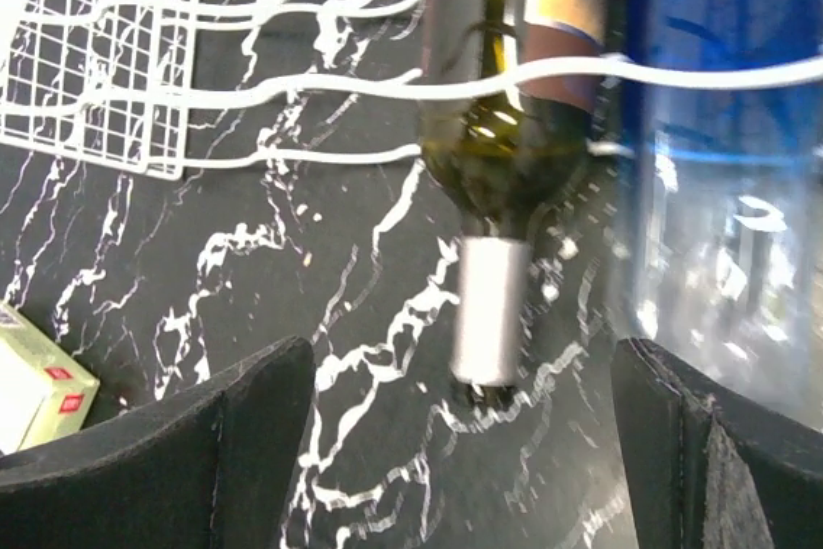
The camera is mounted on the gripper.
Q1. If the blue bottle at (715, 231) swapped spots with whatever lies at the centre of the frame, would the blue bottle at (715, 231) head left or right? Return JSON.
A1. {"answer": "left"}

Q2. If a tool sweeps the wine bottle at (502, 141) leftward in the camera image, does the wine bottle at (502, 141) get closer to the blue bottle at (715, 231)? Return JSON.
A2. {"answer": "no"}

